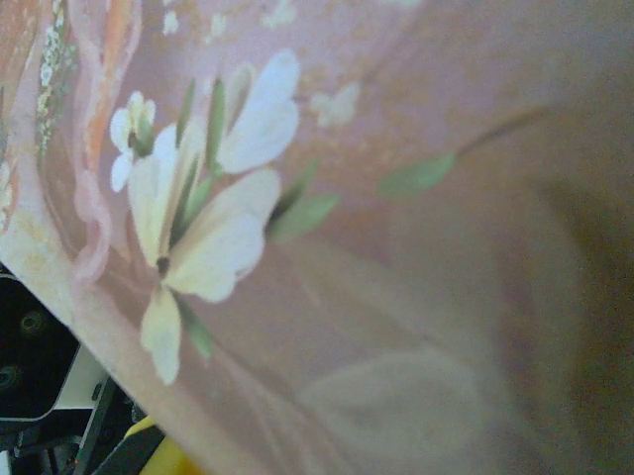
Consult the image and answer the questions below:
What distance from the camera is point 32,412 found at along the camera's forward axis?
5.01 inches

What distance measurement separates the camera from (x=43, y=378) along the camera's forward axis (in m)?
0.128

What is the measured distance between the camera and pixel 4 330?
11.7 centimetres

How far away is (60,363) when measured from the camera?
0.133 meters

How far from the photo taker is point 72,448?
0.173m

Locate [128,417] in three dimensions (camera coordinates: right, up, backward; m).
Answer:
(-0.074, -0.070, -0.148)

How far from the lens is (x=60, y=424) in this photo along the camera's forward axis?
172mm

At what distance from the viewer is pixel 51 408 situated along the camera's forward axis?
133mm

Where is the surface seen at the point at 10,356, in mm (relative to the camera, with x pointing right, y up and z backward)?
(-96, -38, -119)

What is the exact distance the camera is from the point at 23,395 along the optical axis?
0.124 meters

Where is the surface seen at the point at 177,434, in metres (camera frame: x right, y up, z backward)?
(-0.023, -0.032, -0.061)

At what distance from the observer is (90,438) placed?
14.7cm
